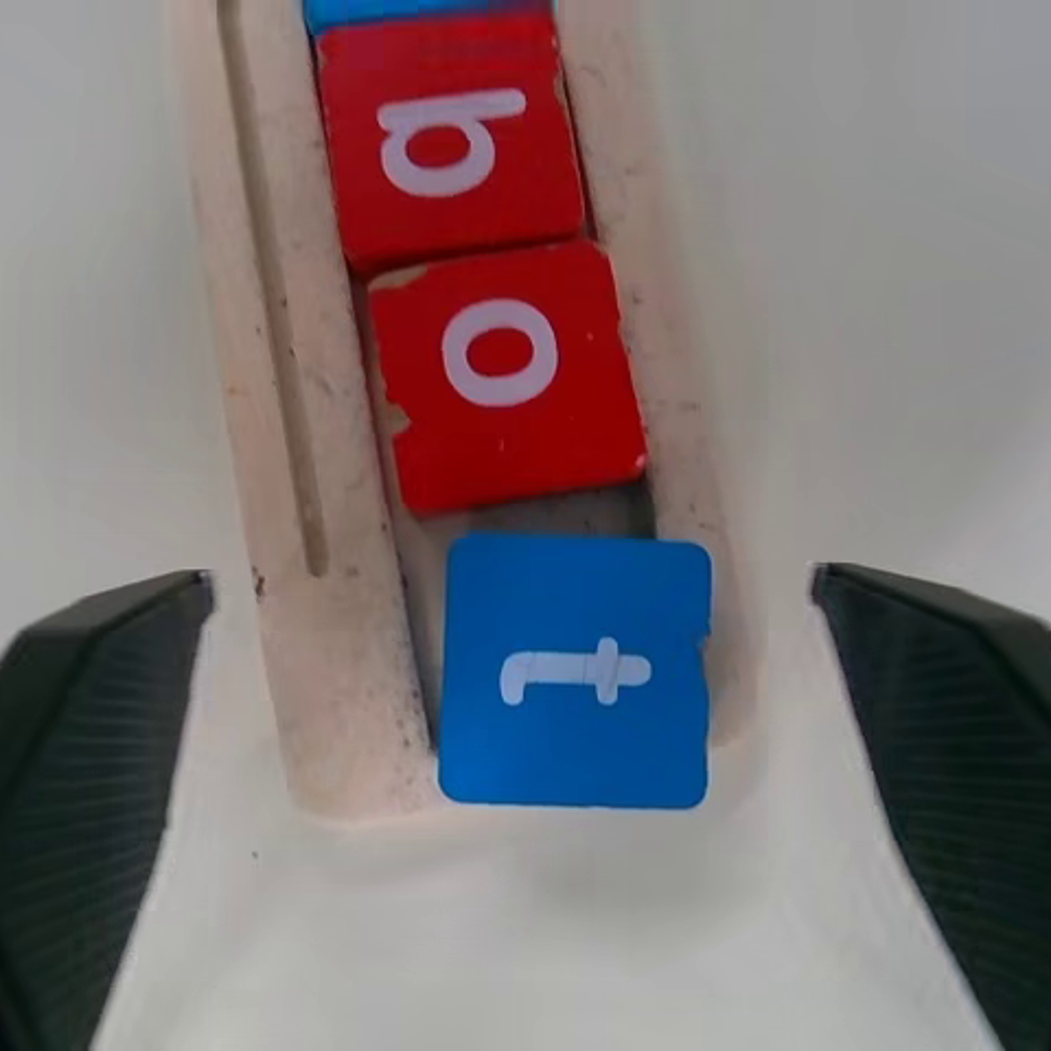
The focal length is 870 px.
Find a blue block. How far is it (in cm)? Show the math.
Location: (572, 706)
Opposite edges: (571, 804), (581, 539)
Apparent span = sqrt((581 - 571)**2 + (804 - 539)**2) = 265 px
True span ~ 3.0 cm
Depth = focal length * true span / apparent span = 870 * 3.0 / 265 = 9.8 cm
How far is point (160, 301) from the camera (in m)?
0.123
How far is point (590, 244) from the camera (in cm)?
11.0
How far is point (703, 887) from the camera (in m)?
0.112
